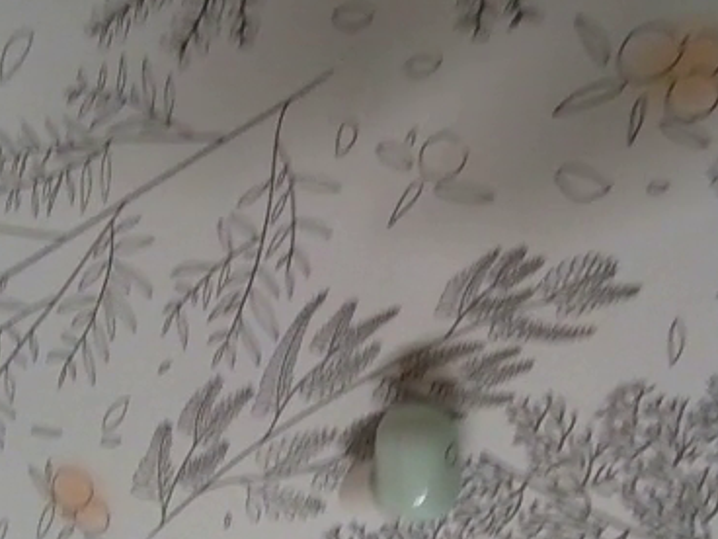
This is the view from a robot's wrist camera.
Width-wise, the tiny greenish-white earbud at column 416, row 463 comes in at 0.016m.
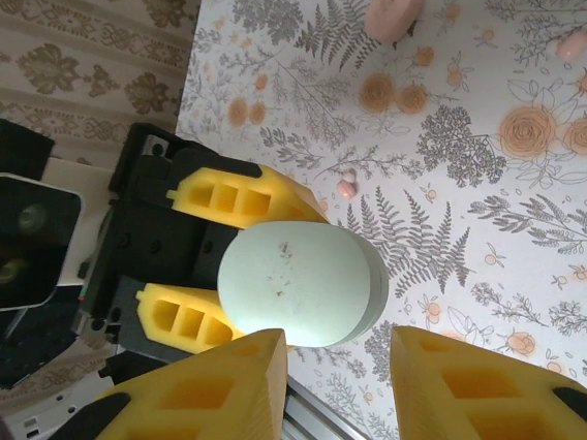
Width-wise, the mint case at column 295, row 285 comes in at 0.041m.
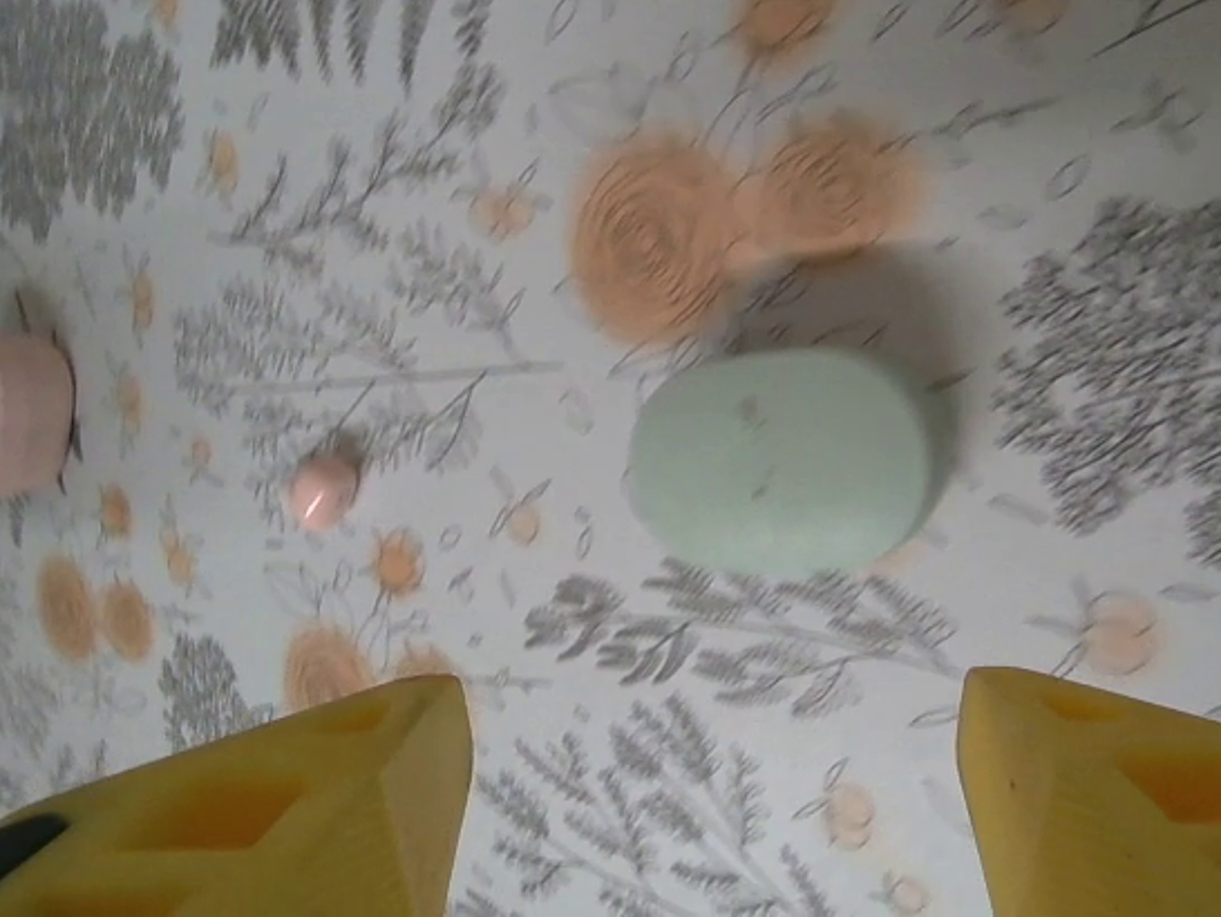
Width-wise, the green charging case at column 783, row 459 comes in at 0.041m.
